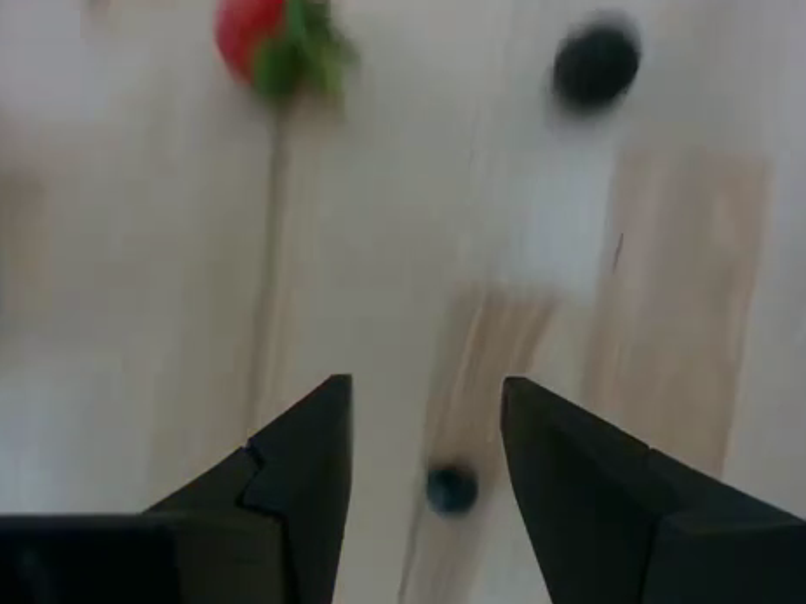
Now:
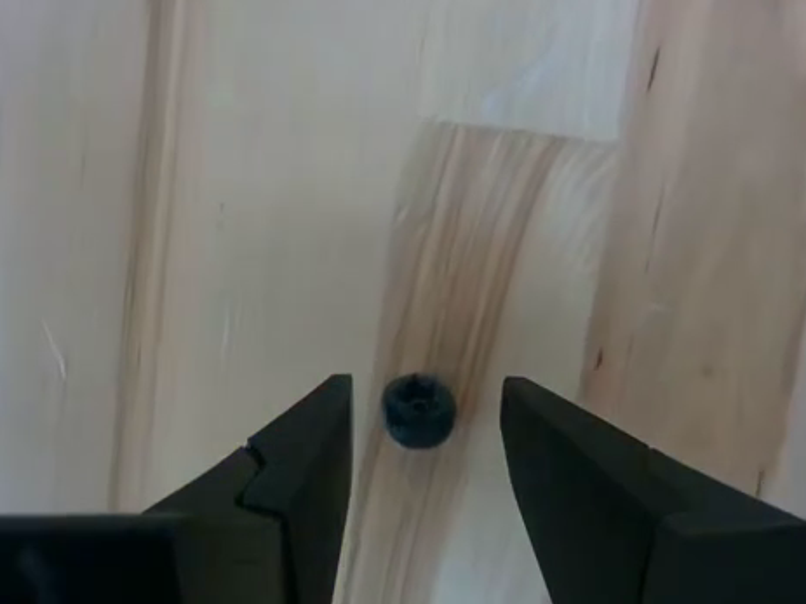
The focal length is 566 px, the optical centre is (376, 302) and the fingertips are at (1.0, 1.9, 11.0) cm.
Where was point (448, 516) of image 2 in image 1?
[473, 566]
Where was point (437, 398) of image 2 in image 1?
[464, 482]
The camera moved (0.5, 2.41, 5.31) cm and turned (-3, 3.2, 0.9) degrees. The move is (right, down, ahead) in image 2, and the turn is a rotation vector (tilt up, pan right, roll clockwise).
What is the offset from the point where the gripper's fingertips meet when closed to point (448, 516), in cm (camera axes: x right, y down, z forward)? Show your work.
Same point in image 1: (473, 566)
Lens distortion: small, but the point shifts too little to triangulate reliably
Depth ~ 12.3 cm
Right of the camera = (x - centre x) * depth / focal length = (448 - 376) * 12.3 / 566 = 1.6 cm
Down from the camera = (y - centre y) * depth / focal length = (516 - 302) * 12.3 / 566 = 4.7 cm
From the fingertips = (right, down, depth) - fingertips = (1.6, 4.7, 12.3) - (1.0, 1.9, 11.0) = (0.6, 2.8, 1.3) cm
If I closed now, would that point be between the fingertips? no
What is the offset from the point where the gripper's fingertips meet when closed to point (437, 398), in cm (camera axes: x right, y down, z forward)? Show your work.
Same point in image 1: (464, 482)
Lens distortion: small
Without the rotation = (464, 482) rotated by (3, -3.2, -0.9) degrees = (433, 448)
Parallax in y = 448 - 398 = 50 px
Pixels from centre = 448 - 302 = 146 px
Depth = (focal length * move down - pixels from centre * move ahead) / parallax = (566 * 2.41 - 146 * 5.31) / 50 = (1364.06 - 775.26) / 50 = 588.8 / 50 = 11.8 cm
Right of the camera = (x - centre x) * depth / focal length = (437 - 376) * 11.8 / 566 = 1.3 cm
Down from the camera = (y - centre y) * depth / focal length = (398 - 302) * 11.8 / 566 = 2.0 cm
From the fingertips = (right, down, depth) - fingertips = (1.3, 2.0, 11.8) - (1.0, 1.9, 11.0) = (0.3, 0.1, 0.8) cm
If I closed now, would that point be between the fingertips? maybe
